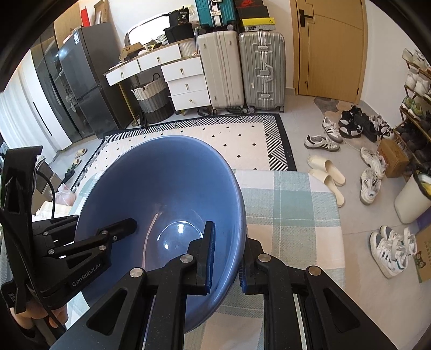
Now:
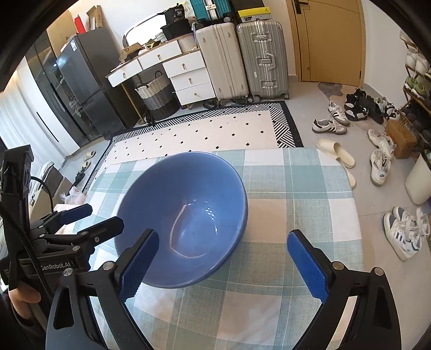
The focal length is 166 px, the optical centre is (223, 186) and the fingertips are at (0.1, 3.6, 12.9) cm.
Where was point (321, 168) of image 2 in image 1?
[311, 195]
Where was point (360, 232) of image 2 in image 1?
[344, 261]
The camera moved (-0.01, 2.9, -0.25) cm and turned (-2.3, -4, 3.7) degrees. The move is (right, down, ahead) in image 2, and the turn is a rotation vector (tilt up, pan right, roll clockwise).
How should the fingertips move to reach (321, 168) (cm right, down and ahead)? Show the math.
Match in image 1: (311, 195)
Lens distortion: too large to triangulate
Estimated depth: about 28.9 cm
Right of the camera: about 19.7 cm
Down from the camera: about -3.6 cm
Offset = (right, down, depth) - fingertips = (19.7, -3.6, 28.9) - (0.1, 3.6, 12.9) = (19.6, -7.2, 16.0) cm
Would the fingertips close on that exact spot? no
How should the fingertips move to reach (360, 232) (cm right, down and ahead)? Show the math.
Match in image 1: (344, 261)
Lens distortion: too large to triangulate
Estimated depth: about 20.0 cm
Right of the camera: about 23.1 cm
Down from the camera: about 7.7 cm
Offset = (right, down, depth) - fingertips = (23.1, 7.7, 20.0) - (0.1, 3.6, 12.9) = (23.0, 4.1, 7.1) cm
Would the fingertips close on that exact spot? no
